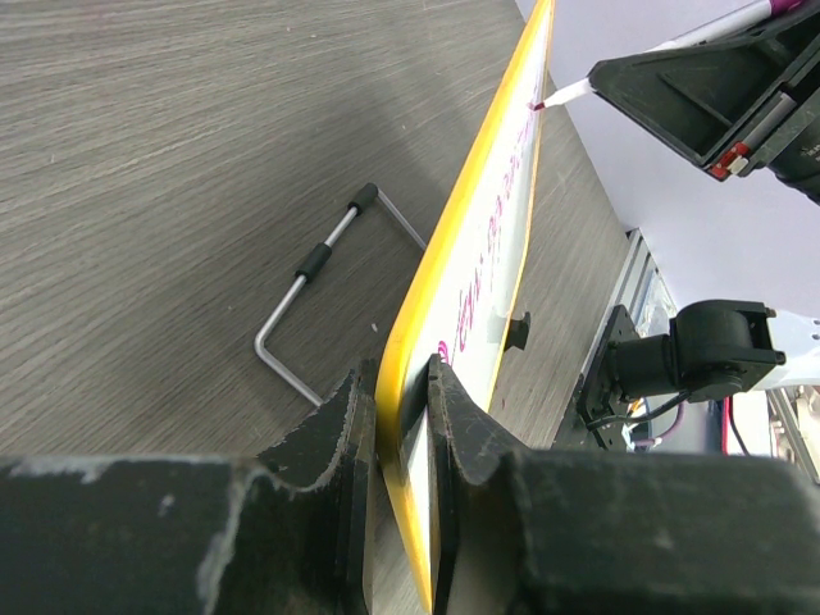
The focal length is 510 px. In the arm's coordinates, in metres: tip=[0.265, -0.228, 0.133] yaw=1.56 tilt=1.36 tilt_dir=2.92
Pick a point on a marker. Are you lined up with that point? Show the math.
Marker: at (582, 86)
Going straight down, the gripper lands at: (220, 424)
Error right in the picture ≈ 0.120 m
Error up in the picture ≈ 0.185 m
Picture right, in the arm's axes = (cos(yaw), sin(yaw)) = (cos(1.56), sin(1.56)) = (0.011, 1.000)
Picture up, in the arm's axes = (-sin(yaw), cos(yaw)) = (-1.000, 0.011)
Move = error right × picture right + error up × picture up = 0.120 × (0.011, 1.000) + 0.185 × (-1.000, 0.011) = (-0.184, 0.122) m
Target = tip + move = (0.265, -0.228) + (-0.184, 0.122) = (0.081, -0.106) m
Length of the move = √((-0.184)² + 0.122²) = 0.221 m
Lined up (within 0.02 m)? 0.221 ≥ 0.02, so no
